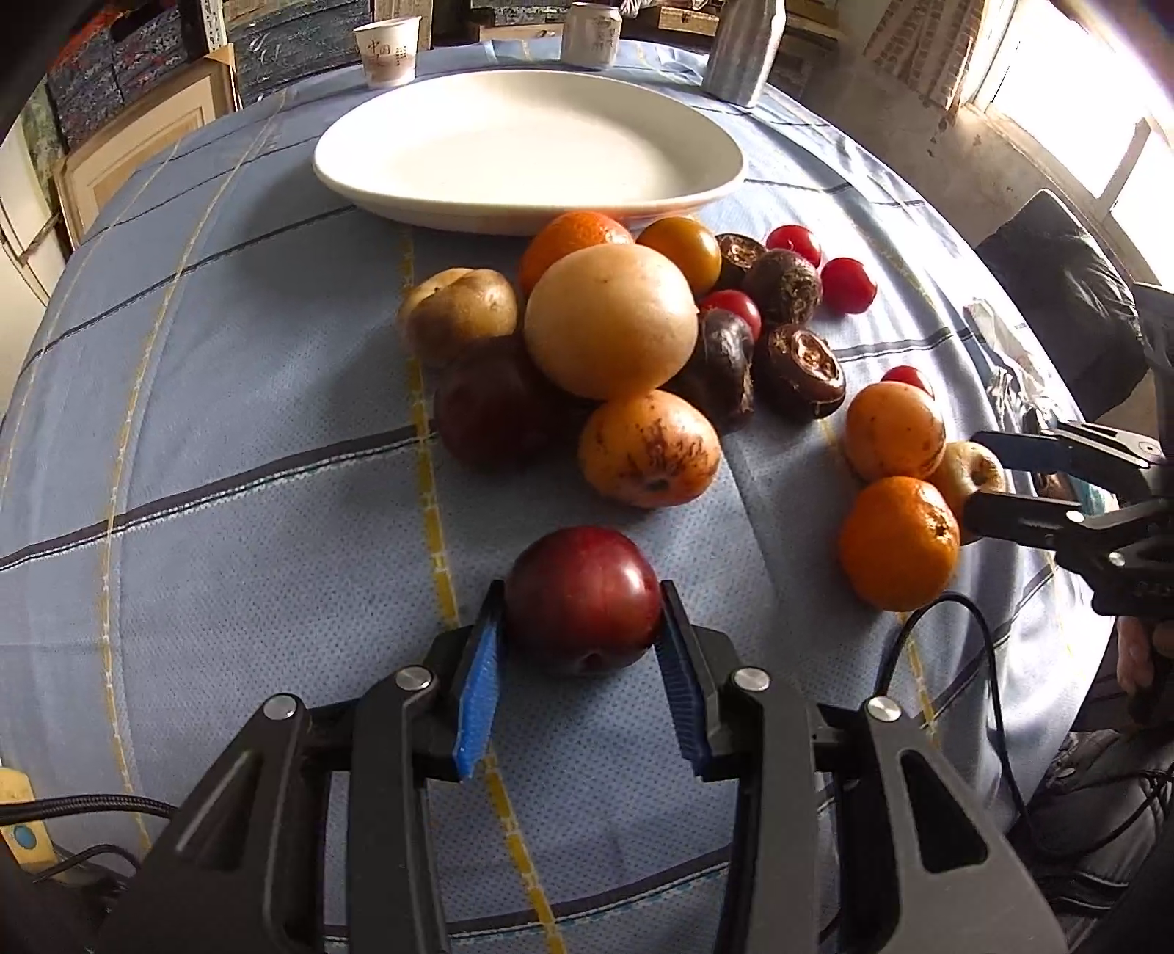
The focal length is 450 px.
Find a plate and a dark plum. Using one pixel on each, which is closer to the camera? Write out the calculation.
Plate: at (529, 158), depth ≈ 22.0 cm
Dark plum: at (582, 605), depth ≈ 9.6 cm
Compare the depths: 9.6 < 22.0
Answer: dark plum
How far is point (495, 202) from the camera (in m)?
0.145
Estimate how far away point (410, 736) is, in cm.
6.3
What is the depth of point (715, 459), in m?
0.124
